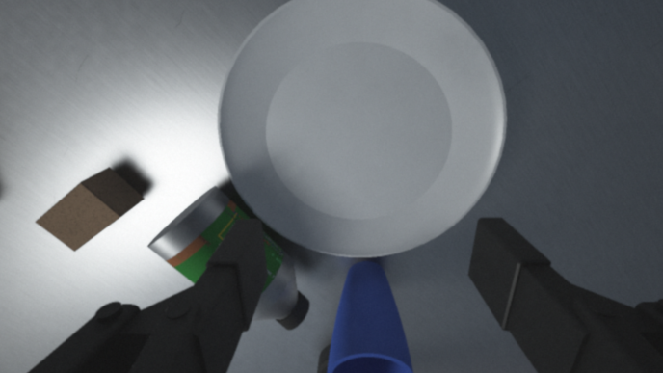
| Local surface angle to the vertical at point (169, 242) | 81 deg |
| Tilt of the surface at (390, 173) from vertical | 90 deg |
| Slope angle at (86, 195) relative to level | 1 deg |
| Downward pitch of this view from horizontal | 60 deg |
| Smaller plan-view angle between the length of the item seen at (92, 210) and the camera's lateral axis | 35 deg |
